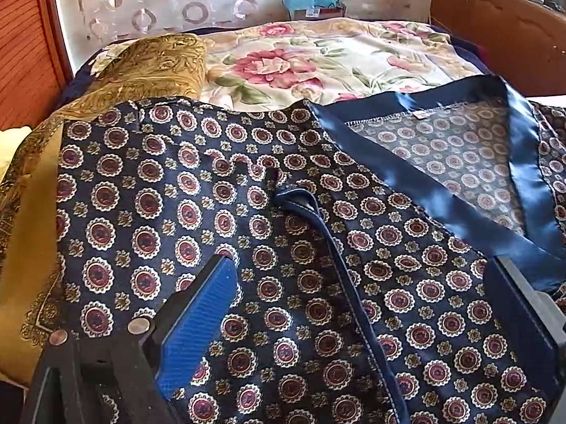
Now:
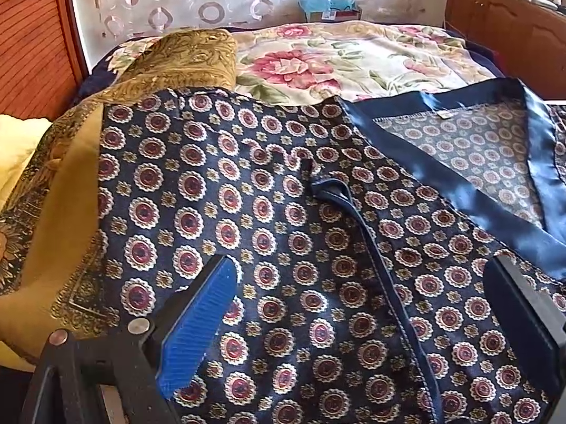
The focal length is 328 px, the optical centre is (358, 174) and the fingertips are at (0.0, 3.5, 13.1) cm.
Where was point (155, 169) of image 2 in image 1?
[112, 187]
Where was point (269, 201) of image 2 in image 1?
[232, 215]
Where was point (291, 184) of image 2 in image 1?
[256, 196]
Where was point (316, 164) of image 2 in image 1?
[282, 173]
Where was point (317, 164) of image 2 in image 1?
[284, 173]
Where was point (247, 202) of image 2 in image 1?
[207, 217]
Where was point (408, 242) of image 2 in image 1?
[378, 254]
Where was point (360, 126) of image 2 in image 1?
[330, 131]
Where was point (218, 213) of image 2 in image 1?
[177, 231]
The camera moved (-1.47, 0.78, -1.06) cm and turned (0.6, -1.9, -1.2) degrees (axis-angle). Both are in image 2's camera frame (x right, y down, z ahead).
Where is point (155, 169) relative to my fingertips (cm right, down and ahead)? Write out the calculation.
In image 1: (112, 187)
Lens distortion: too large to triangulate
Depth by eye: about 14.1 cm
Right of the camera: about -10.2 cm
Down from the camera: about -0.2 cm
From the fingertips = (right, down, depth) - fingertips = (-10.2, -0.2, 14.1) - (0.0, 3.5, 13.1) = (-10.2, -3.7, 1.0) cm
Would the fingertips close on that exact spot? no
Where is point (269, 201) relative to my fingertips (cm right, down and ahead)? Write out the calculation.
In image 1: (232, 215)
Lens distortion: too large to triangulate
Depth by eye: about 19.4 cm
Right of the camera: about -5.4 cm
Down from the camera: about 1.7 cm
From the fingertips = (right, down, depth) - fingertips = (-5.4, 1.7, 19.4) - (0.0, 3.5, 13.1) = (-5.4, -1.8, 6.3) cm
Would the fingertips close on that exact spot? no
